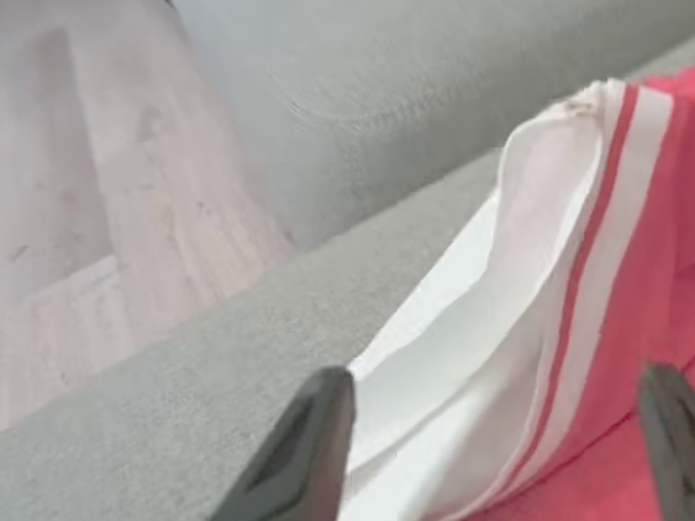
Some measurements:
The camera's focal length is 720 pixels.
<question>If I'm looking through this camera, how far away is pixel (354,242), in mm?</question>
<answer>About 318 mm</answer>
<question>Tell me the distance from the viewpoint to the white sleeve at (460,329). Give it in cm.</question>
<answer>About 15.8 cm</answer>
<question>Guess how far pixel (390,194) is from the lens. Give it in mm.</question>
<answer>About 488 mm</answer>
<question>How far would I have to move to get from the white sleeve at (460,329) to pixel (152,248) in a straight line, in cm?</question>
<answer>About 99.4 cm</answer>
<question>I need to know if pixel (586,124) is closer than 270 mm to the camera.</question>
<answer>Yes</answer>
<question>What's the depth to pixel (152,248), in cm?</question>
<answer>About 110.6 cm</answer>
